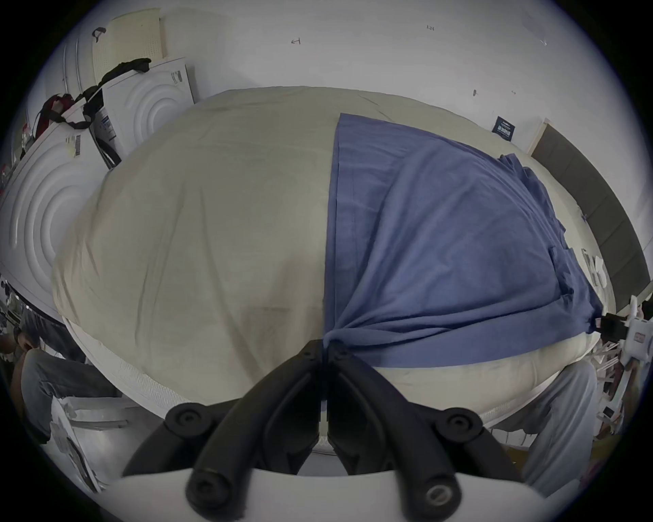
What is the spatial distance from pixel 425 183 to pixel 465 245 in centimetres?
10.6

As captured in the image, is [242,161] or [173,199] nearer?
[173,199]

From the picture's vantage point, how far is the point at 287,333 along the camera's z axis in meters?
0.14

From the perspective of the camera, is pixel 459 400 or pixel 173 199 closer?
pixel 459 400

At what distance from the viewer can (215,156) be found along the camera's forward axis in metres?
0.26

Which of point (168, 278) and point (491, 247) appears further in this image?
point (491, 247)

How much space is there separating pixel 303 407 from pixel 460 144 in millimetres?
546

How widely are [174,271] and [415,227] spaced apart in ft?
0.83

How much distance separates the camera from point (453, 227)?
0.634 ft

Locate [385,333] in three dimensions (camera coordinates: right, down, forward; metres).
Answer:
(0.043, 0.052, 0.130)

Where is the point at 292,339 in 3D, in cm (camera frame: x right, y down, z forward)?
(-2.5, 5.8, 13.5)

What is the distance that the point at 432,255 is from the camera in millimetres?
172

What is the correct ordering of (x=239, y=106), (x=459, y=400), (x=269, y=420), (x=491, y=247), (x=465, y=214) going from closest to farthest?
(x=269, y=420) → (x=459, y=400) → (x=491, y=247) → (x=465, y=214) → (x=239, y=106)

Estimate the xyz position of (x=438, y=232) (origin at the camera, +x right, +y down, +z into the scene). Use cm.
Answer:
(12.2, -3.2, 18.6)

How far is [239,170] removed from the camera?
0.24m

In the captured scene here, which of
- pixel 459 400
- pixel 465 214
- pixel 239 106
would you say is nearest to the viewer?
pixel 459 400

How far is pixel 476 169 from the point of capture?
0.28 meters

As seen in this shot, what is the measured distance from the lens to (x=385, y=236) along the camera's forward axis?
177mm

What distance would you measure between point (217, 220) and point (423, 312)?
0.735 feet

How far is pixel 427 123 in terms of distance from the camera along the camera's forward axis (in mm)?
415

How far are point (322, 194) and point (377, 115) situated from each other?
1.248 ft

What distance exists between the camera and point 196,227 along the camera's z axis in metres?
0.18
